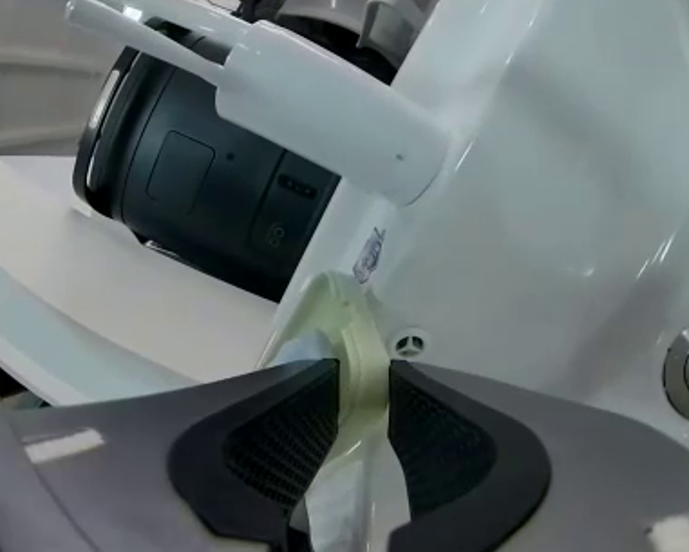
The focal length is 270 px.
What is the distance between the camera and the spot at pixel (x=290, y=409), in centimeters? 8.4 cm
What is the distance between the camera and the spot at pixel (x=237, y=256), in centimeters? 58.9 cm
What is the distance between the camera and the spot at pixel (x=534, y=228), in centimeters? 11.5 cm
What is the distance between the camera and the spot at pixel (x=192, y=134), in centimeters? 48.6 cm
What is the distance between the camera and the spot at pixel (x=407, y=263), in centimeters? 13.7 cm
